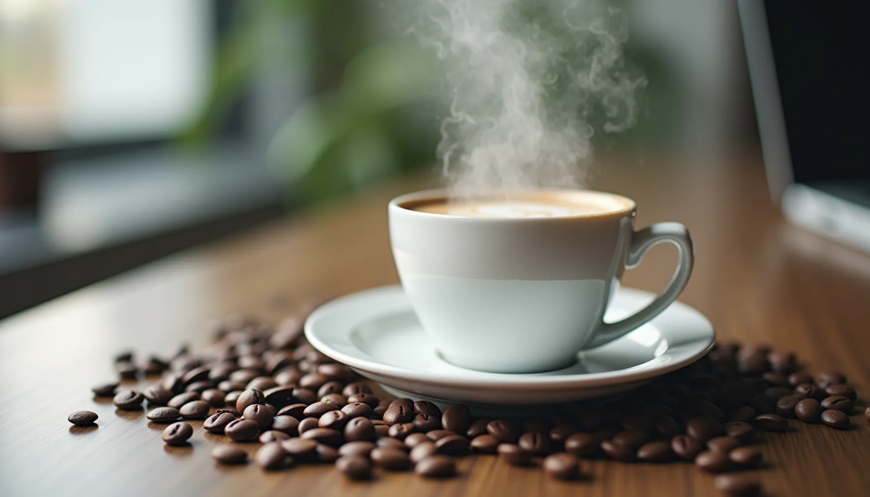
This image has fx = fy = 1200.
* **depth reading for the coffee cup handle (mm):** 451
* **more distant of the coffee cup rim seen at column 445, row 195 / the saucer rim seen at column 506, row 379:** coffee cup rim
* **pixel column 526, row 390 camera depth (mm):** 384
